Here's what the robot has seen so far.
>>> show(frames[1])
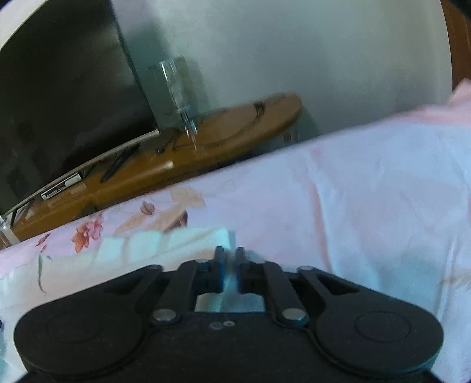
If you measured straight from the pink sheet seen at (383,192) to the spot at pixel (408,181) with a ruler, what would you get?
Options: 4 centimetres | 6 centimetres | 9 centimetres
4 centimetres
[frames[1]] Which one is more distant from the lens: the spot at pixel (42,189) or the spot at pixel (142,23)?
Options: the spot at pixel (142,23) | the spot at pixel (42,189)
the spot at pixel (42,189)
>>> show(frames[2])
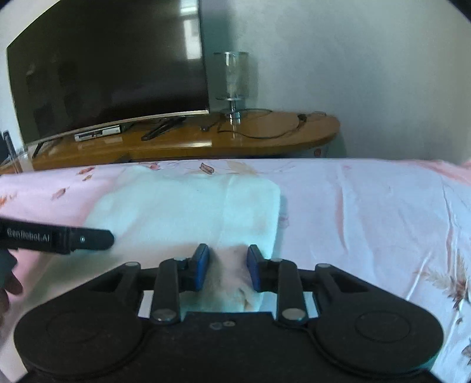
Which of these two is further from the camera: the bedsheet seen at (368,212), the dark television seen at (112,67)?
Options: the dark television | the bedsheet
the dark television
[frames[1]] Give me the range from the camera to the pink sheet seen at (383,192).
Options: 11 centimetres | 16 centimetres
16 centimetres
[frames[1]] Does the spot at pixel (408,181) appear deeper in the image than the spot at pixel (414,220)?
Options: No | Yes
Yes
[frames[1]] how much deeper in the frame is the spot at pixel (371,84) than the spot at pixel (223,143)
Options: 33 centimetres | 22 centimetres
22 centimetres
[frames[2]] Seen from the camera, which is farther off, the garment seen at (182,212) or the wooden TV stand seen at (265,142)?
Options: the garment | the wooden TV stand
the wooden TV stand
